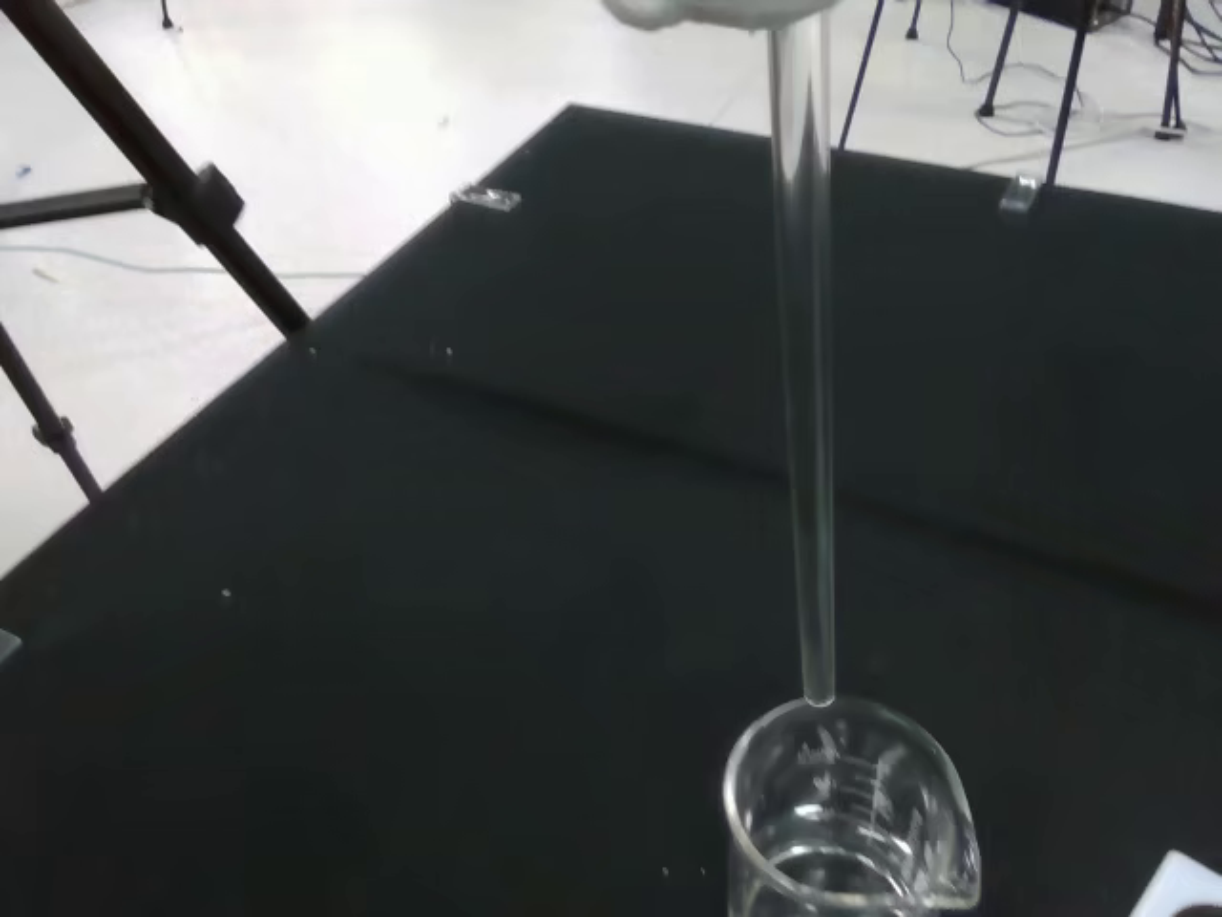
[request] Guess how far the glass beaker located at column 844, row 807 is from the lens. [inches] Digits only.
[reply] 15.0
